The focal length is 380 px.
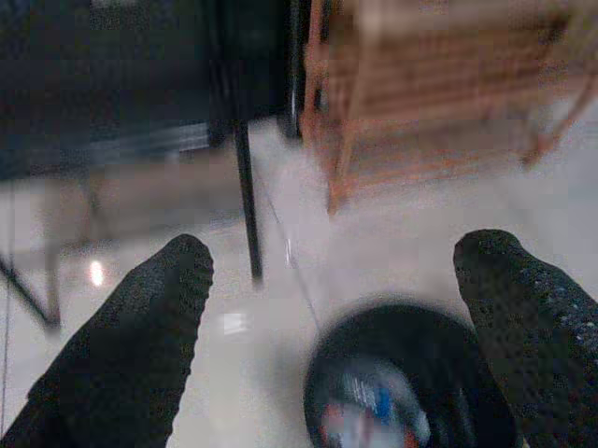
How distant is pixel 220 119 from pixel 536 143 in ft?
2.485

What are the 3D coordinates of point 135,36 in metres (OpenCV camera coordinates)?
(-0.232, -0.260, 0.524)

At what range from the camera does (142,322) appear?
0.068 metres

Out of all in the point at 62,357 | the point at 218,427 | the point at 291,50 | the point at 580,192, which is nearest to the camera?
the point at 62,357

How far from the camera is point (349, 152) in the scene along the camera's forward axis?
26.67 inches

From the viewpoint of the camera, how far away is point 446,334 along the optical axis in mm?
497

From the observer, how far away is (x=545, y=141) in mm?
849

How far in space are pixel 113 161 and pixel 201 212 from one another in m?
0.364

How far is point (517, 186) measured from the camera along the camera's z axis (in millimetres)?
887

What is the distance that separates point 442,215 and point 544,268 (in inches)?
31.77

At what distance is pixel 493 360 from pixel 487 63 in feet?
2.799

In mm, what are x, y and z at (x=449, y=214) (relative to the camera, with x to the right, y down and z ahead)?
(327, -20, 841)

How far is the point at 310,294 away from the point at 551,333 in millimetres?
687

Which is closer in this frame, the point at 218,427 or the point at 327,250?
the point at 218,427

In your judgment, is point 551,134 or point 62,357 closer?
point 62,357

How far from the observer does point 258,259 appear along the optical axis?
71.7 centimetres

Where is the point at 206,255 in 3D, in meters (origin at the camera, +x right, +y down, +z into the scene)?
(-0.025, 0.009, 0.101)

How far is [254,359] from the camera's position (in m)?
0.672

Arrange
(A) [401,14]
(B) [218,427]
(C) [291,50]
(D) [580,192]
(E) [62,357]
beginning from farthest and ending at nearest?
(D) [580,192]
(C) [291,50]
(B) [218,427]
(A) [401,14]
(E) [62,357]

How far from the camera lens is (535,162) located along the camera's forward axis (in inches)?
35.77

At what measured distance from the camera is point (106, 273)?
0.733 m

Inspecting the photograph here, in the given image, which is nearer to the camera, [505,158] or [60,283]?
[60,283]

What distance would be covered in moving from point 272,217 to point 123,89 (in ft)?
1.336
